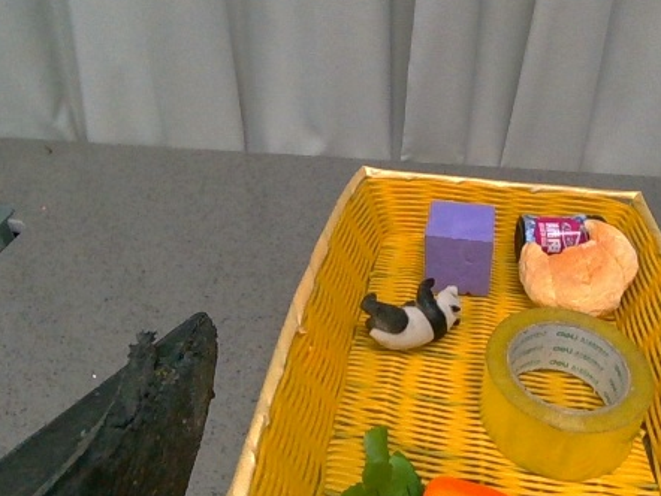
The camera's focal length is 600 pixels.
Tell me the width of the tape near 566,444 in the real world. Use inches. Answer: approximately 3.9in
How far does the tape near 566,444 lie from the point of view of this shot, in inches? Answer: approximately 13.9in
